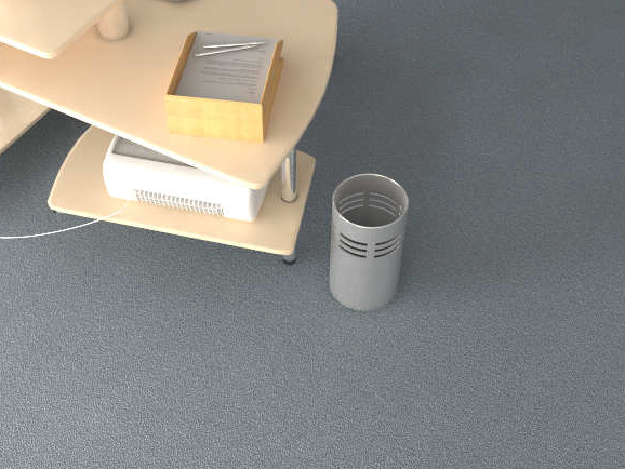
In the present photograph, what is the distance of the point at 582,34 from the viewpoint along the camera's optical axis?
3.76 m

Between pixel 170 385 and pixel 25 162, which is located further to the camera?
pixel 25 162

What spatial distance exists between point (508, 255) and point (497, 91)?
0.79 meters

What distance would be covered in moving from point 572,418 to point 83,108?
1.52 metres

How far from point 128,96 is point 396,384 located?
107 centimetres

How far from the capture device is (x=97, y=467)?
2491 millimetres

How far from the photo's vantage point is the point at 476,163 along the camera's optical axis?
327 cm

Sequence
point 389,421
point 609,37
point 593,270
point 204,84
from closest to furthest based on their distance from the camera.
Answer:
point 204,84
point 389,421
point 593,270
point 609,37

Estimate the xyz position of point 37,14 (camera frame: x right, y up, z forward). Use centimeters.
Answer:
(-66, 53, 231)

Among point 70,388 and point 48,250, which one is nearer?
point 70,388

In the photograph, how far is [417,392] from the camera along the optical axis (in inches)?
105

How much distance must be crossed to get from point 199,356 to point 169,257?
387 mm

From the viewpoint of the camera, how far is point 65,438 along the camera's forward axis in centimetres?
255

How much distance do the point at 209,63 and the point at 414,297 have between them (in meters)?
0.99

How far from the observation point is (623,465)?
2518mm

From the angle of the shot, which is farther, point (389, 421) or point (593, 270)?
point (593, 270)

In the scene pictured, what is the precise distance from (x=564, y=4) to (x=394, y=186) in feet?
5.34

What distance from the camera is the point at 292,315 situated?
2829mm

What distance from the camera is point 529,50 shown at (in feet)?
12.1

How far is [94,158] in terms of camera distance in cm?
286

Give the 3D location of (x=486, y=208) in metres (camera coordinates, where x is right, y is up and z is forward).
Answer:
(0.56, 0.09, 3.13)

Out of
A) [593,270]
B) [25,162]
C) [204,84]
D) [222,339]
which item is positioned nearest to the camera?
[204,84]

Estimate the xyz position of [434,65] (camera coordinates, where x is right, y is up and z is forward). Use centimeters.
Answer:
(46, 63, 362)
